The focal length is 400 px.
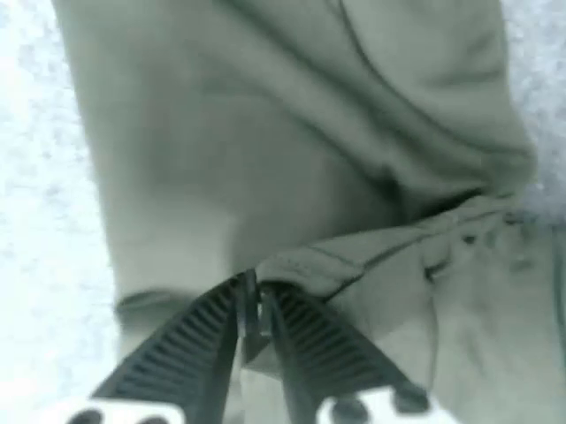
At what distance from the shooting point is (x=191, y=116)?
0.465 ft

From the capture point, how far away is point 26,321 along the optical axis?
0.209 meters

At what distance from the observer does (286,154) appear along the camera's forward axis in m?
0.136

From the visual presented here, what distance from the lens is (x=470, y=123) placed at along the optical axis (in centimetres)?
11.4

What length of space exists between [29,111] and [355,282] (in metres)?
0.152

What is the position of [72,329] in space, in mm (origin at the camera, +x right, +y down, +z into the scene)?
(-106, 59, 202)

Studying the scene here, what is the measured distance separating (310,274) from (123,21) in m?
0.105

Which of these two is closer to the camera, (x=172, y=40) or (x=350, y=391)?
(x=350, y=391)

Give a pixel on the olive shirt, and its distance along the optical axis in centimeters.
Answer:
(292,132), 13.3 centimeters

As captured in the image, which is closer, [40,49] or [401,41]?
[401,41]

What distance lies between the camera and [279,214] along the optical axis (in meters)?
0.142

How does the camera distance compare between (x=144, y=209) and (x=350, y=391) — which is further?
(x=144, y=209)

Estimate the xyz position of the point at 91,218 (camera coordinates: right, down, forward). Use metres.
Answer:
(-0.085, 0.003, 0.179)

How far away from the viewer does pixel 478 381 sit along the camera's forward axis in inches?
5.18

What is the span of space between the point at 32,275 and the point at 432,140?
19.3 cm

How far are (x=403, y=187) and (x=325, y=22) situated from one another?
55mm

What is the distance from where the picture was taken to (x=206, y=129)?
0.466ft

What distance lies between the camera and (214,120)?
140 millimetres
